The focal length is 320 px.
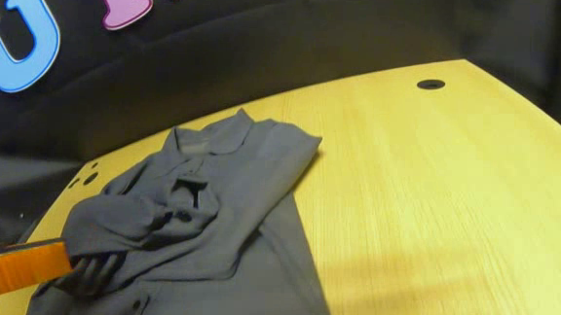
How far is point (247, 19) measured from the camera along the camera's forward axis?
0.561 meters

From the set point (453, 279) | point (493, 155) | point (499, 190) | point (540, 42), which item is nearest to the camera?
point (453, 279)

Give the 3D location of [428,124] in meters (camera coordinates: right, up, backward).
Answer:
(0.208, 0.060, -0.413)

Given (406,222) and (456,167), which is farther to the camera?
(456,167)

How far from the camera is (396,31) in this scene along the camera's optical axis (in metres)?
0.577

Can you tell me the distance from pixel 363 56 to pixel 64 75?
691 mm

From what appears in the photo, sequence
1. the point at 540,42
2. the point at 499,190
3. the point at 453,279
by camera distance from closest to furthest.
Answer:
the point at 453,279
the point at 499,190
the point at 540,42

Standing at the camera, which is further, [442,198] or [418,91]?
[418,91]

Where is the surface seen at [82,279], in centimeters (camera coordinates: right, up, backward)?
(-25.6, -15.8, -30.9)

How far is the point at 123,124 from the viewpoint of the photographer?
2.461 ft

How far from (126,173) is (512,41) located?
2.924 ft

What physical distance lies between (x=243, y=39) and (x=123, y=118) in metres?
0.380

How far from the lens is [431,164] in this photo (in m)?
0.332

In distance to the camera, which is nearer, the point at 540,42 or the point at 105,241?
the point at 105,241

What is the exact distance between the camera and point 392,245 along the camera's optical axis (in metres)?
0.251

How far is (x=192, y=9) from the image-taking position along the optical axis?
0.530m

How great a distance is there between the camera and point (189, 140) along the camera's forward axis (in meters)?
0.644

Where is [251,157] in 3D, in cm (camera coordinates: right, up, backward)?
(-4.4, 0.2, -47.4)

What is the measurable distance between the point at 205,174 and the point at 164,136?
0.319 meters

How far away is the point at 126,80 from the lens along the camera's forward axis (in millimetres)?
642

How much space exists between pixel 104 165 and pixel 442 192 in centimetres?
82.0

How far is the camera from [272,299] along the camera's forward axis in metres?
0.242

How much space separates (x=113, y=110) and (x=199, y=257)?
578 millimetres
